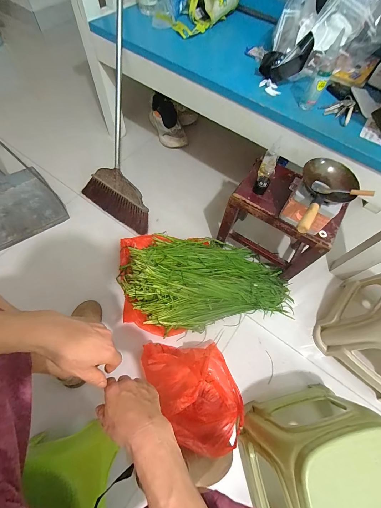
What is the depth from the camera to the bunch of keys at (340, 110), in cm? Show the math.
Edges: (322, 107), (349, 122)
True span across the view: about 7.6 cm
Span in the image = sqrt((349 - 322)^2 + (122 - 107)^2) = 31 px
Focal length: about 230 px
Depth = focal length * true span / span in the image = 230 * 7.6 / 31 = 56.4 cm
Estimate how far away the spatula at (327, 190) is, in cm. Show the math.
Edges: (311, 185), (373, 196)
True span across the view: about 13.3 cm
Span in the image = sqrt((373 - 311)^2 + (196 - 185)^2) = 63 px
Depth = focal length * true span / span in the image = 230 * 13.3 / 63 = 48.6 cm
